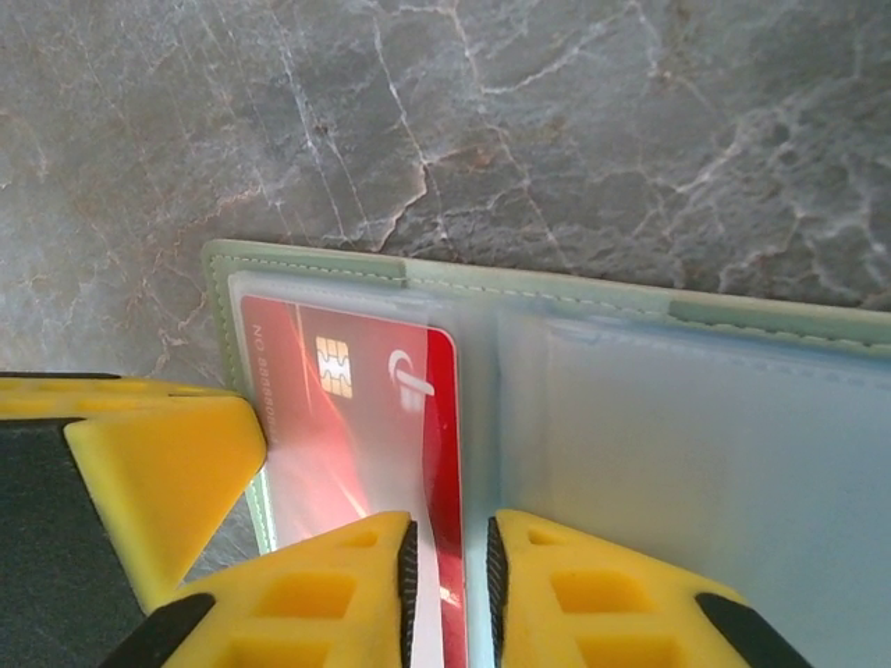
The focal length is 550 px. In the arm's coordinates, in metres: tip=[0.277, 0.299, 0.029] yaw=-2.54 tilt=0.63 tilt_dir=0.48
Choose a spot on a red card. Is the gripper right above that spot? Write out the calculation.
Red card: pixel (361, 418)
Going straight down, the gripper lands at: (459, 528)
Offset right in the picture ≈ -0.022 m
Offset up in the picture ≈ 0.014 m
Picture right, in the arm's axes = (cos(yaw), sin(yaw)) = (cos(-2.54), sin(-2.54)) = (-0.824, -0.566)
Picture up, in the arm's axes = (-sin(yaw), cos(yaw)) = (0.566, -0.824)
Move = offset right × picture right + offset up × picture up = -0.022 × (-0.824, -0.566) + 0.014 × (0.566, -0.824) = (0.026, 0.001) m
Target = tip + move = (0.277, 0.299) + (0.026, 0.001) = (0.303, 0.300) m
Length of the move = √(0.026² + 0.001²) = 0.026 m
Lined up (within 0.02 m)? 0.026 ≥ 0.02, so no
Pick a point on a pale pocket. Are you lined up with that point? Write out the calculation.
Pale pocket: pixel (696, 461)
Going straight down, the gripper lands at: (459, 528)
Offset right in the picture ≈ 0.034 m
Offset up in the picture ≈ 0.024 m
Picture right, in the arm's axes = (cos(yaw), sin(yaw)) = (cos(-2.54), sin(-2.54)) = (-0.824, -0.566)
Picture up, in the arm's axes = (-sin(yaw), cos(yaw)) = (0.566, -0.824)
Move = offset right × picture right + offset up × picture up = 0.034 × (-0.824, -0.566) + 0.024 × (0.566, -0.824) = (-0.014, -0.039) m
Target = tip + move = (0.277, 0.299) + (-0.014, -0.039) = (0.263, 0.260) m
Length of the move = √((-0.014)² + (-0.039)²) = 0.041 m
Lined up (within 0.02 m)? 0.041 ≥ 0.02, so no
